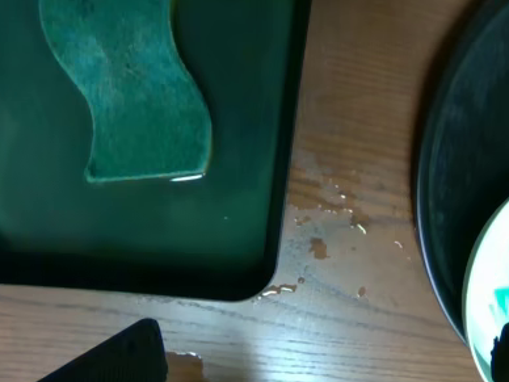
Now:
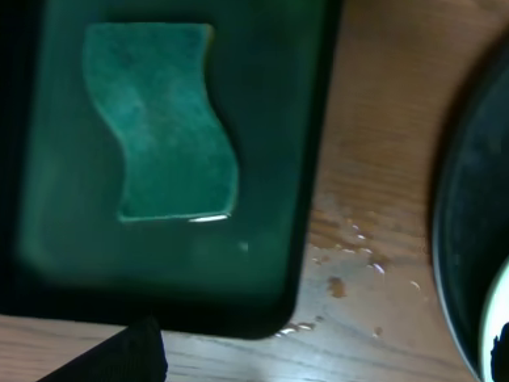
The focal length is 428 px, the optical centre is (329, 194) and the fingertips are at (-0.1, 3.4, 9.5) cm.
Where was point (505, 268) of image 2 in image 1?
[489, 226]
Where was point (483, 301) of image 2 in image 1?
[466, 259]
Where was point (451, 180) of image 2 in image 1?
[434, 136]
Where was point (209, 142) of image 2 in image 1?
[179, 96]
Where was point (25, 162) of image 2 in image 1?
out of view
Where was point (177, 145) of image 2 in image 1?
[146, 99]
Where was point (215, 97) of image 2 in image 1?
[184, 48]
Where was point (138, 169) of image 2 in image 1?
[104, 126]
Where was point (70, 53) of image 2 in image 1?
out of view
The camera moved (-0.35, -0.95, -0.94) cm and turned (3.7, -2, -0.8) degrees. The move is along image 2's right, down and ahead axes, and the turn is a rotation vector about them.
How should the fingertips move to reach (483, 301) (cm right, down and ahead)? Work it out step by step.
Same point in image 1: (466, 259)
Lens distortion: small
With the camera's turn undone = (466, 259) rotated by (-3.7, 2, 0.8) degrees = (483, 291)
Disparity in y = 291 - 301 = -10 px
Pixels from centre = 291 - 194 = 97 px
Depth = (focal length × move down - pixels from centre × move ahead) / disparity = (428 × (-0.95) - 97 × (-0.94)) / (-10) = (-406.6 - (-91.18)) / (-10) = -315.42 / (-10) = 31.5 cm
Right of the camera = (x - centre x) × depth / focal length = (483 - 329) × 31.5 / 428 = 11.3 cm
Down from the camera = (y - centre y) × depth / focal length = (301 - 194) × 31.5 / 428 = 7.9 cm
Offset = (right, down, depth) - fingertips = (11.3, 7.9, 31.5) - (-0.1, 3.4, 9.5) = (11.4, 4.5, 22.0) cm
Between the fingers? no
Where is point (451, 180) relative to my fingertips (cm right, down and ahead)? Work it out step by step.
Same point in image 1: (434, 136)
Lens distortion: small
With the camera's turn undone = (434, 136) rotated by (-3.7, 2, 0.8) degrees = (450, 165)
Disparity in y = 165 - 180 = -15 px
Pixels from centre = 165 - 194 = -29 px
Depth = (focal length × move down - pixels from centre × move ahead) / disparity = (428 × (-0.95) - (-29) × (-0.94)) / (-15) = (-406.6 - 27.26) / (-15) = -433.86 / (-15) = 28.9 cm
Right of the camera = (x - centre x) × depth / focal length = (451 - 329) × 28.9 / 428 = 8.2 cm
Down from the camera = (y - centre y) × depth / focal length = (180 - 194) × 28.9 / 428 = -0.9 cm
Offset = (right, down, depth) - fingertips = (8.2, -0.9, 28.9) - (-0.1, 3.4, 9.5) = (8.3, -4.3, 19.4) cm
Between the fingers? no
